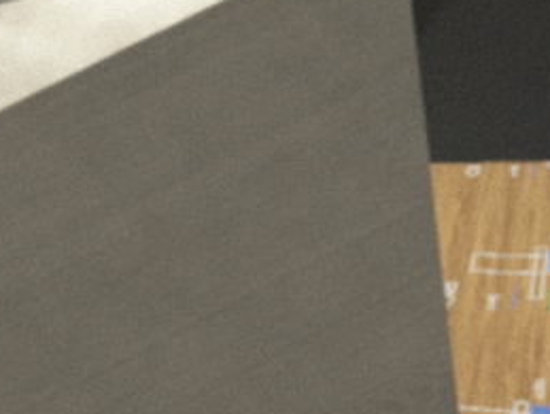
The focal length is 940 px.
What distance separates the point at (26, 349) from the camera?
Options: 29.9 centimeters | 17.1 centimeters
29.9 centimeters
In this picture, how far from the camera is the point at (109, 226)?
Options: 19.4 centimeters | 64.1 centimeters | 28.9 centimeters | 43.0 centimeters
28.9 centimeters
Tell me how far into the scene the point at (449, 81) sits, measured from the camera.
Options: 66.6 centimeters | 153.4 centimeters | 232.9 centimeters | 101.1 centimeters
232.9 centimeters
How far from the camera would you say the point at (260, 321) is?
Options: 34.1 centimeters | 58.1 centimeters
34.1 centimeters
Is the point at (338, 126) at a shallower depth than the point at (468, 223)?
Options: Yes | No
Yes
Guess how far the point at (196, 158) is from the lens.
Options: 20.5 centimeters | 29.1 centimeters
29.1 centimeters
